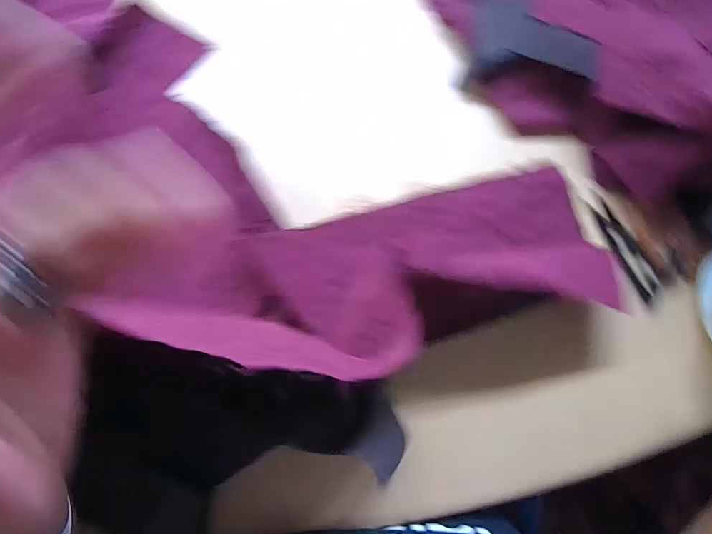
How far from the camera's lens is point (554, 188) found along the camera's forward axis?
30.0 centimetres

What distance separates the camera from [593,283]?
0.254m

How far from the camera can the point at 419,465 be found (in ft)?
0.854

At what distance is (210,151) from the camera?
0.848 feet

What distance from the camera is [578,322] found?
28.4 cm

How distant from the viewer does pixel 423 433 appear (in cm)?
26.3

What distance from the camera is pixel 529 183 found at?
299 millimetres

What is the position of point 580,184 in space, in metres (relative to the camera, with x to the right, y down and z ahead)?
(0.176, -0.069, 0.307)

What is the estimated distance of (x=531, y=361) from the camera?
0.277 m

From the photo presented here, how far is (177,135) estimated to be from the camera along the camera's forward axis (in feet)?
0.837
